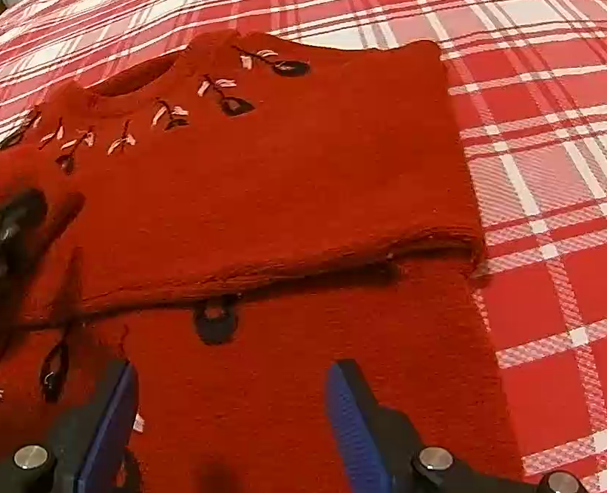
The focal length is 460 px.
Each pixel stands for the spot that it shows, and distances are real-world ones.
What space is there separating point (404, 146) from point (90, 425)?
6.94 inches

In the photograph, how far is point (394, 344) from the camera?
0.156 metres

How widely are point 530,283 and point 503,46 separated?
184 millimetres

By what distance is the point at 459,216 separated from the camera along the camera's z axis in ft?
0.548

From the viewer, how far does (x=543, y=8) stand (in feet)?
0.937

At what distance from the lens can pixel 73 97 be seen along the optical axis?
30.2cm

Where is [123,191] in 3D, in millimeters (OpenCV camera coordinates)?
(-97, -31, 231)

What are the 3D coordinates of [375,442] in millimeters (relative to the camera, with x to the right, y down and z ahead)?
(15, 38, 83)

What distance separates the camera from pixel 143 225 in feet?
0.684

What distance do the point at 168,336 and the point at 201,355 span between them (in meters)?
0.018

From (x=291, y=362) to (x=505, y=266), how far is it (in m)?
0.094

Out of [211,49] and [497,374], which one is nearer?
[497,374]

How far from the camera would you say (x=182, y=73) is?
0.955 ft

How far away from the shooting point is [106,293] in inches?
7.45

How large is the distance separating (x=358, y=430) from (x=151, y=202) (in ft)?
0.547

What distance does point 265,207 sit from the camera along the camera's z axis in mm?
200

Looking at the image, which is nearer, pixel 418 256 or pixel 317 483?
pixel 317 483

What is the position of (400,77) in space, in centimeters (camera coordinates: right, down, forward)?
(5.9, -9.8, 24.9)

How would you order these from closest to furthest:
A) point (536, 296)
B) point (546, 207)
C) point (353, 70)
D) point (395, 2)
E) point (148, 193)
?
point (536, 296) < point (546, 207) < point (148, 193) < point (353, 70) < point (395, 2)

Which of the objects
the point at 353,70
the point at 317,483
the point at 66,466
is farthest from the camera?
the point at 353,70

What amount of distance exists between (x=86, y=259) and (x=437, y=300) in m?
0.160

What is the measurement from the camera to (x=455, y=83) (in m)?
0.252

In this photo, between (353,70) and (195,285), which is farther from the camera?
(353,70)
